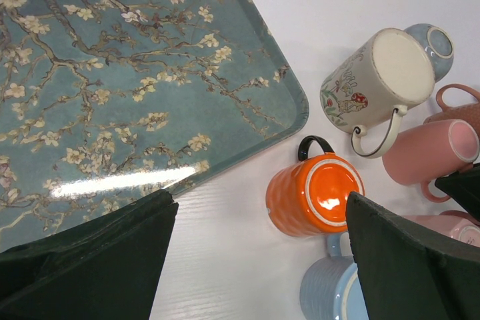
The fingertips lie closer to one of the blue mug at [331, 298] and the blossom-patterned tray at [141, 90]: the blue mug.
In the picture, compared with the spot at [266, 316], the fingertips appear higher.
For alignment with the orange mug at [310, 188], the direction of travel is right.
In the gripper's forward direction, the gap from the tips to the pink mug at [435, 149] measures 0.167 metres.
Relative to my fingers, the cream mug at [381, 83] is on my right.
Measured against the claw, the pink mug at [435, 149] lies right.
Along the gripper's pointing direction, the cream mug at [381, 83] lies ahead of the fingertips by 0.196 metres.
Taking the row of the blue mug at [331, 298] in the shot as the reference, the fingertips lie above it.
